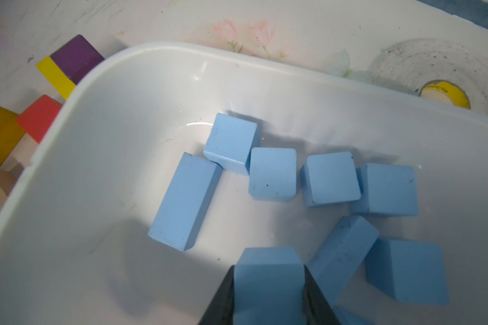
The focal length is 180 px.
Which side of the blue brick seen at column 177, row 223, right or left in the camera view, faces away from the blue cube seen at column 404, row 264?
Answer: left
Which border of the frame, left or right, lies furthest from the blue cube seen at column 404, row 264?
Answer: left
